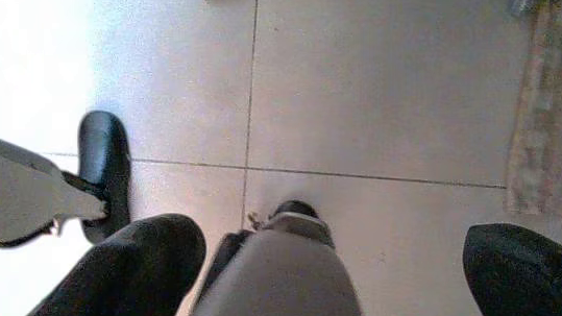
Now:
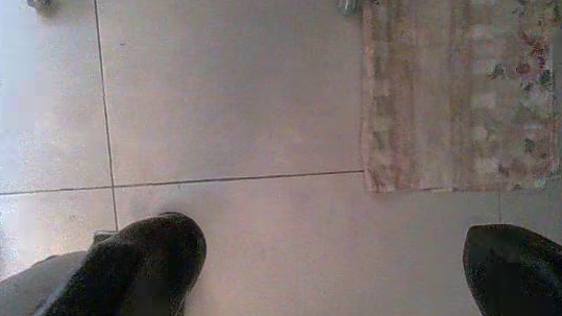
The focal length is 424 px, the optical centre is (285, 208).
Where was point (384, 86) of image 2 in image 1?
[547, 98]
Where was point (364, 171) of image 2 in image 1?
[507, 188]
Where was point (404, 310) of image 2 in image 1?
out of view
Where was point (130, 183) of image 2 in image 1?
[263, 167]
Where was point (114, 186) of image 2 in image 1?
[247, 167]
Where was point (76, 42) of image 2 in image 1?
[234, 23]
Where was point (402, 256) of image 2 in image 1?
hidden
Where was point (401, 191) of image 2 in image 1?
[545, 215]
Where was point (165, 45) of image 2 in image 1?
[318, 33]
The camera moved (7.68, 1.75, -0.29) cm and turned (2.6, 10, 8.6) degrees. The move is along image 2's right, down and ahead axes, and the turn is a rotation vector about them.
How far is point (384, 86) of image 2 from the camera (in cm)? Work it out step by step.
In image 1: (547, 98)
Lens distortion: small
Without the rotation = (547, 98) rotated by (-2.6, -10, -8.6) degrees = (436, 97)
Disparity in x = 436 - 384 = 52 px
Pixels from centre = 436 - 285 = 151 px
Depth = (focal length * move right - pixels from centre * move ahead) / disparity = (424 * 7.68 - 151 * (-0.29)) / 52 = (3256.32 - (-43.79)) / 52 = 3300.11 / 52 = 63.5 cm
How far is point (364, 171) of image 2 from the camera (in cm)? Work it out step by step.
In image 1: (507, 188)
Lens distortion: small
Without the rotation = (507, 188) rotated by (-2.6, -10, -8.6) degrees = (416, 183)
Disparity in x = 416 - 364 = 52 px
Pixels from centre = 416 - 285 = 131 px
Depth = (focal length * move right - pixels from centre * move ahead) / disparity = (424 * 7.68 - 131 * (-0.29)) / 52 = (3256.32 - (-37.99)) / 52 = 3294.31 / 52 = 63.4 cm
